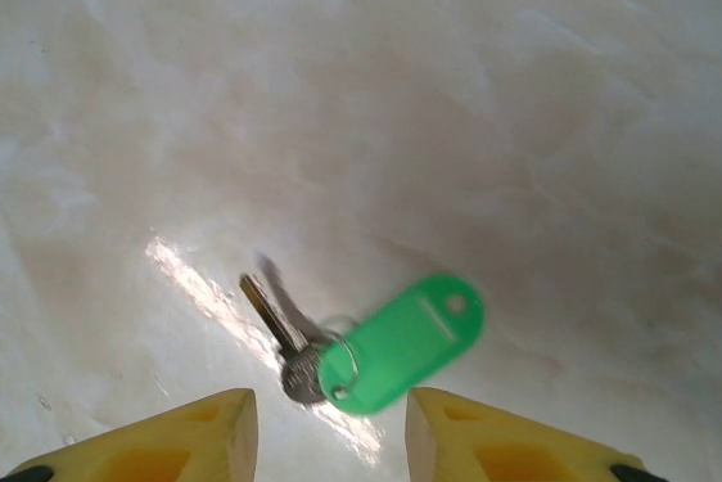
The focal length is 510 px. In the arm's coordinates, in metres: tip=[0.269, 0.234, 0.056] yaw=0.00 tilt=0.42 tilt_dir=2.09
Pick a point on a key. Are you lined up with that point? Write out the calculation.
Key: at (407, 343)
Spot straight below the gripper: (364, 340)
Error right in the picture ≈ 0.012 m
Error up in the picture ≈ 0.000 m
Picture right, in the arm's axes = (cos(yaw), sin(yaw)) = (cos(0.00), sin(0.00)) = (1.000, 0.000)
Picture up, in the arm's axes = (-sin(yaw), cos(yaw)) = (0.000, 1.000)
Move = error right * picture right + error up * picture up = 0.012 * (1.000, 0.000) + 0.000 * (0.000, 1.000) = (0.012, 0.000) m
Target = tip + move = (0.269, 0.234) + (0.012, 0.000) = (0.281, 0.234) m
Distance to move = sqrt(0.012^2 + 0.000^2) = 0.012 m
Lined up (within 0.02 m)? 0.012 < 0.02, so yes
